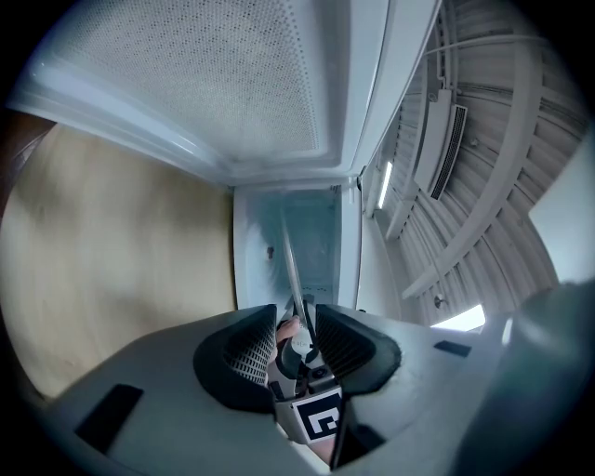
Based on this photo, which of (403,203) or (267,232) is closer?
(267,232)

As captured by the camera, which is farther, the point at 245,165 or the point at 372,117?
the point at 245,165

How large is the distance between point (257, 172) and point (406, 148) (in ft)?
12.577

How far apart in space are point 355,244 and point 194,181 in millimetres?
282

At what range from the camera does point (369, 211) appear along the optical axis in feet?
13.367

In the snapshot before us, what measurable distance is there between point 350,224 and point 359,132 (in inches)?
5.62

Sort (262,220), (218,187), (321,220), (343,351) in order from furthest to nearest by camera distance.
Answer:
(321,220)
(262,220)
(218,187)
(343,351)

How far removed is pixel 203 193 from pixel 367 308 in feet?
10.439

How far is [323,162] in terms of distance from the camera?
0.174m

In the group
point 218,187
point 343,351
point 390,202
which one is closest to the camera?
point 343,351

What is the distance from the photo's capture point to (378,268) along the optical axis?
9.859ft

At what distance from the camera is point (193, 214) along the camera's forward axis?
19.3cm

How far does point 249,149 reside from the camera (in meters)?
0.152

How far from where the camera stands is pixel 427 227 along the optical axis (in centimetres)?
217.6

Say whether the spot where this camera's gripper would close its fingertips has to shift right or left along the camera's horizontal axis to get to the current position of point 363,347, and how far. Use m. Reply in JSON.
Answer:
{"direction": "right", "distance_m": 0.024}

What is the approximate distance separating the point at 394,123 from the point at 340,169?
162.21 inches

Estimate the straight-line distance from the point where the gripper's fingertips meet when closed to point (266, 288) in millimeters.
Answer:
293

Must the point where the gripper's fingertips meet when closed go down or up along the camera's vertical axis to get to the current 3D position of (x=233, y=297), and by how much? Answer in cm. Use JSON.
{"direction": "down", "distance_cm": 8.4}

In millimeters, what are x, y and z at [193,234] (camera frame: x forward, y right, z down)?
(195, -166, -5)

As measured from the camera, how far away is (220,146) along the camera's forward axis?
0.457ft

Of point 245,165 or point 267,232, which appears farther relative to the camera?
point 267,232

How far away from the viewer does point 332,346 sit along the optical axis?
0.077m

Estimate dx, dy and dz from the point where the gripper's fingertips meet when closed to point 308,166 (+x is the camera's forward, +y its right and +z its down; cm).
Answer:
(7.6, 0.7, -15.4)

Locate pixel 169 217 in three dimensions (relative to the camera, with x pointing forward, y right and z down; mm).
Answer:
(151, -174, -28)

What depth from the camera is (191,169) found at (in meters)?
0.165

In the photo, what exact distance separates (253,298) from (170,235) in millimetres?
212

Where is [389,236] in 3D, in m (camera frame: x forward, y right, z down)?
(3.368, 2.437, -0.030)
